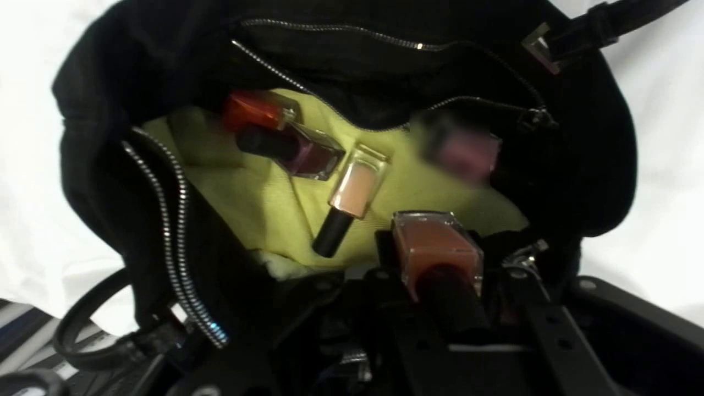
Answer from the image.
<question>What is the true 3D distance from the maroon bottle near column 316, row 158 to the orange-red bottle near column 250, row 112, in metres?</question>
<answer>0.051 metres</answer>
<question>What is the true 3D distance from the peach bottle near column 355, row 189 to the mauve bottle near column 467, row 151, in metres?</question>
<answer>0.075 metres</answer>
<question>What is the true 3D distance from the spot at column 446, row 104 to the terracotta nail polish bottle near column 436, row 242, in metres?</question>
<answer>0.132 metres</answer>
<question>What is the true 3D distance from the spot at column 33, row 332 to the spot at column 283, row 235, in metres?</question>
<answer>0.961 metres</answer>
